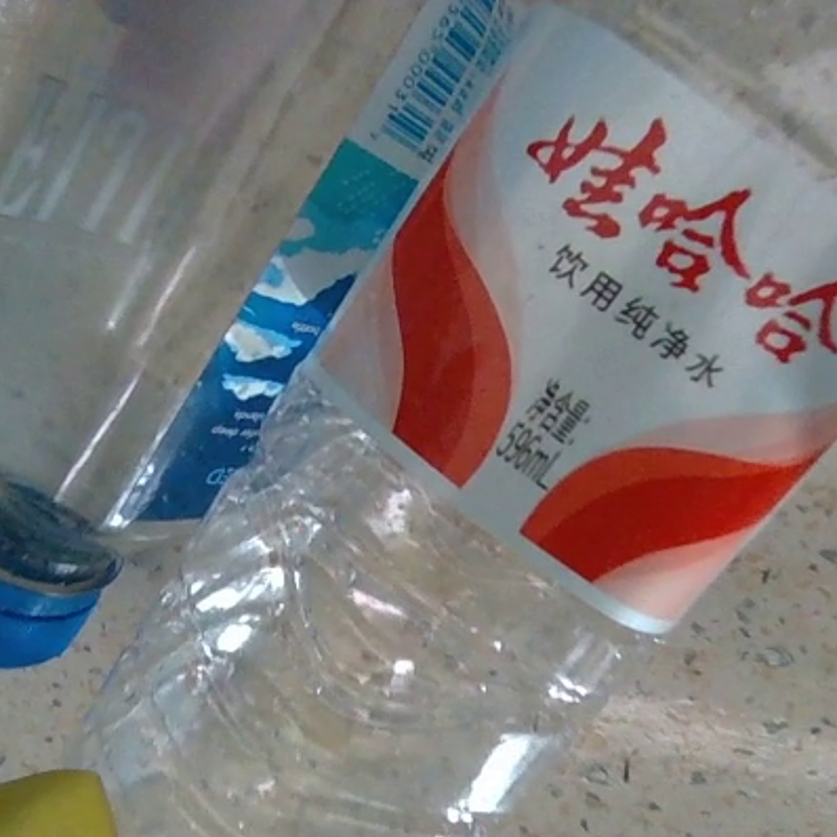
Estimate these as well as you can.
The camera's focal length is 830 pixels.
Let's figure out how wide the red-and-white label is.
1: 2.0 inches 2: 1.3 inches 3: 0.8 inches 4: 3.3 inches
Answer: 1
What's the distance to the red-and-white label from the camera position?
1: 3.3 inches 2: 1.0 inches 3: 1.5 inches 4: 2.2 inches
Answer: 1
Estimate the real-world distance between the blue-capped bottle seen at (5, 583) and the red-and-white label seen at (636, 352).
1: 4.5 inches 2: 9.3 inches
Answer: 1
